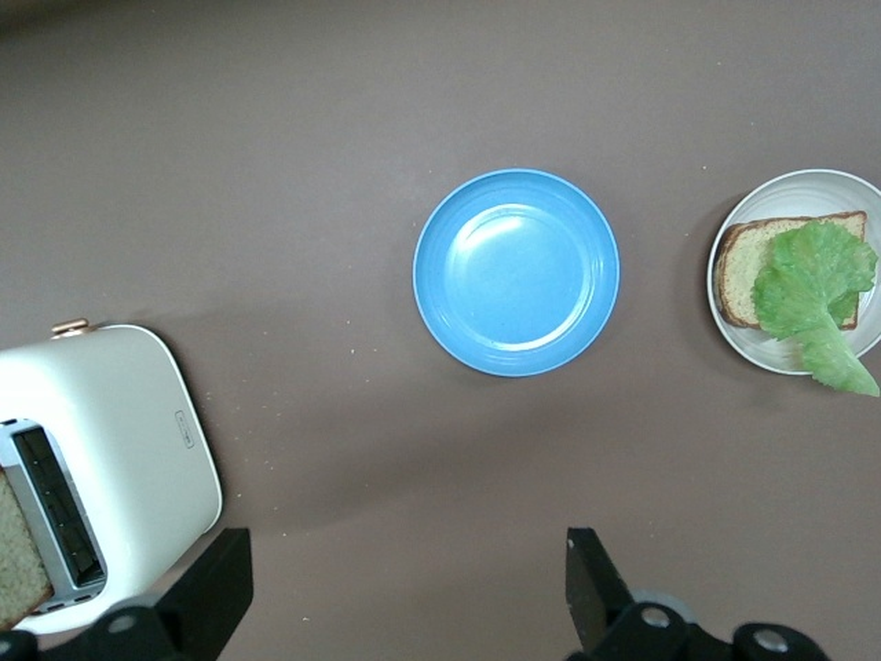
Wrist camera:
From the wrist camera view, is the white toaster on the gripper's left side?
[a] Yes
[b] No
Answer:
[a] Yes
What is the forward (approach-axis) distance from the jaw tips to the blue plate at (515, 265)?
[a] 37.2 cm
[b] 21.3 cm
Answer:
[a] 37.2 cm
Determine the axial distance between the fingertips and the white toaster.
[a] 185.6 cm
[b] 46.6 cm
[c] 93.0 cm
[d] 23.3 cm
Answer:
[d] 23.3 cm
In image space from the wrist cam, does the gripper go up or down toward the blue plate?
[a] down
[b] up
Answer:
[b] up
